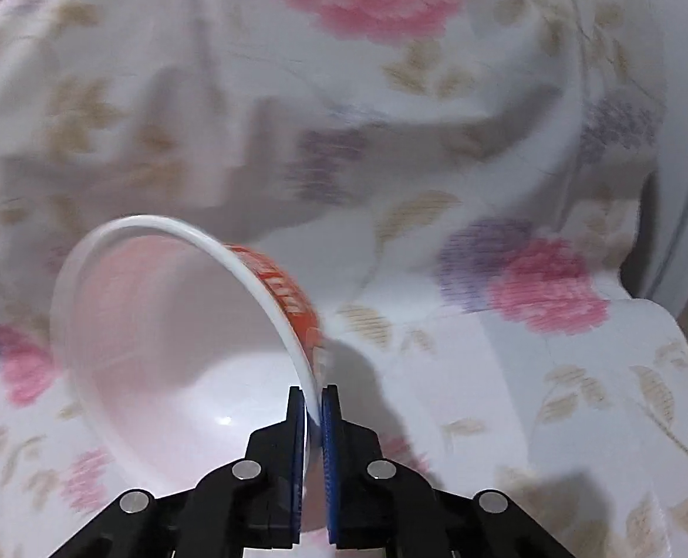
What is the depth value of point <483, 226>, in centimetres? Just the number.
23.5

How far is point <82, 201> located from point <268, 142>, in centimetres? Just the number.
13.6

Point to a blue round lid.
Not in view.

Find a floral tablecloth and give the pixel.
<512, 378>

Find a white disposable bowl. Give the pixel, then the depth in centimetres.
<167, 354>, 15.3 cm

